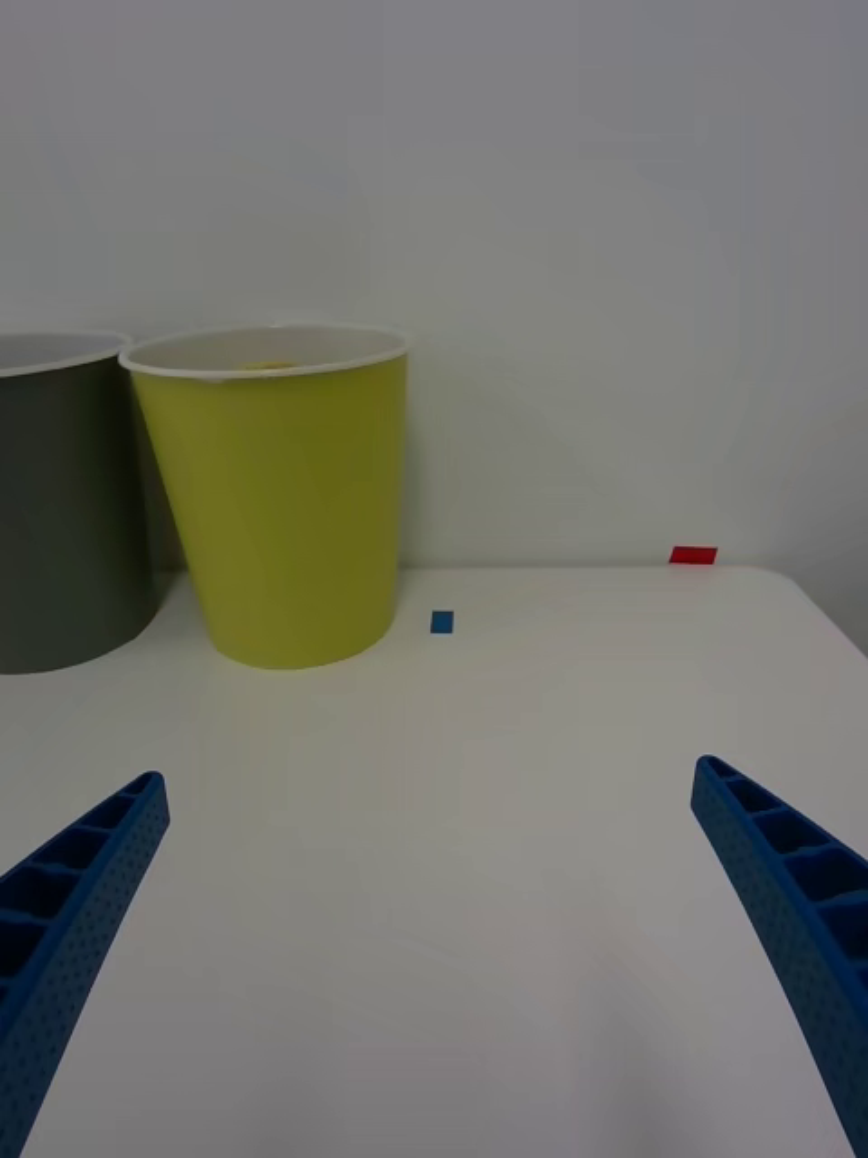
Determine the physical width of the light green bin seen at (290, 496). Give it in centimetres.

17.5 cm.

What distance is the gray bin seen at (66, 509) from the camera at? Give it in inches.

19.7 in.

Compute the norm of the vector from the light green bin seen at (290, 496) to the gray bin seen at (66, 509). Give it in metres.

0.167 m.

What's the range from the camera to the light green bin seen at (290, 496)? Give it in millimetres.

474 mm.

